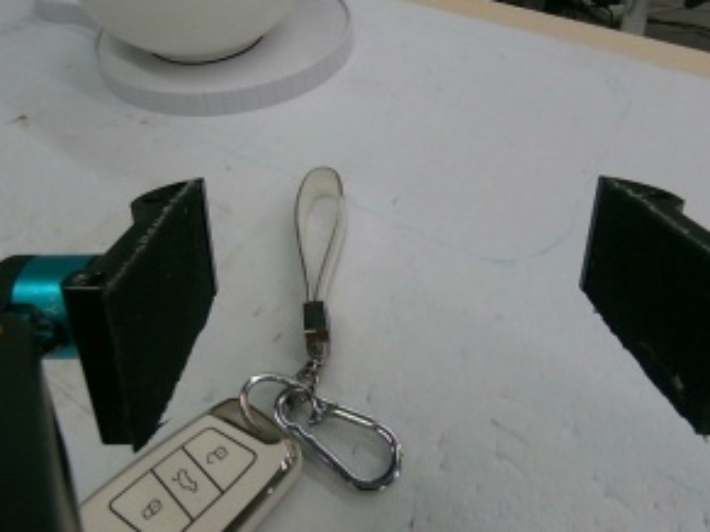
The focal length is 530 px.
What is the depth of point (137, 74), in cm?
31.0
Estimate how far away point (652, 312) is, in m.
0.091
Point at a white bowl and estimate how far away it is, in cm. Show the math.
Position in the image: (198, 15)
Edges: (83, 6), (290, 6)
Size in pixels = 290 - 83 = 207 px
Actual size ≈ 11.0 cm
Distance = focal length · actual size / size in pixels = 530 · 11.0 / 207 = 28.2 cm
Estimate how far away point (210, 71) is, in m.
0.307
